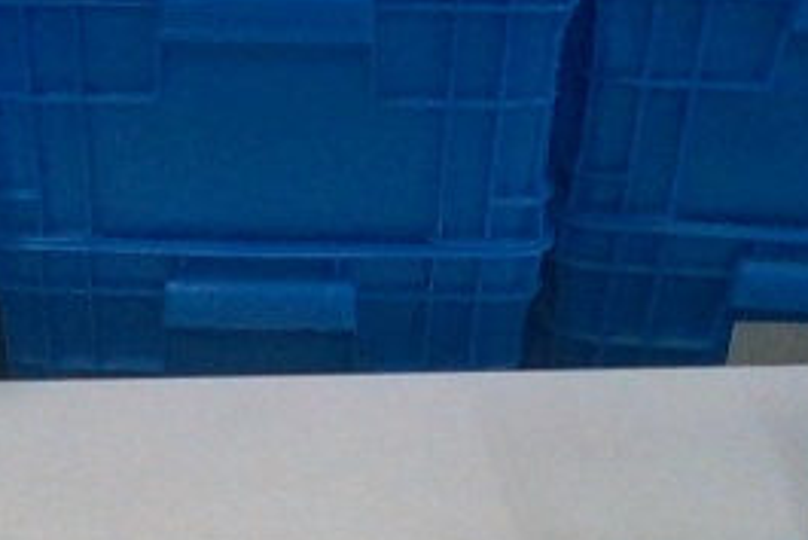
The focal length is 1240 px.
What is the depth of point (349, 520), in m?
0.531
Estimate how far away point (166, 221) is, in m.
0.649
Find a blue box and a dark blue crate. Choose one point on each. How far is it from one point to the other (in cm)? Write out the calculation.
Blue box: at (327, 83), depth ≈ 60.8 cm
Dark blue crate: at (117, 306), depth ≈ 67.3 cm
Gap across the image ≈ 15.4 cm
Depth gap = 67.3 − 60.8 = 6.5 cm
Straight-line distance = √(gap across the image² + depth gap²) = √(15.4² + 6.5²) = 16.7 cm
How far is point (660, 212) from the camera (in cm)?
68.5
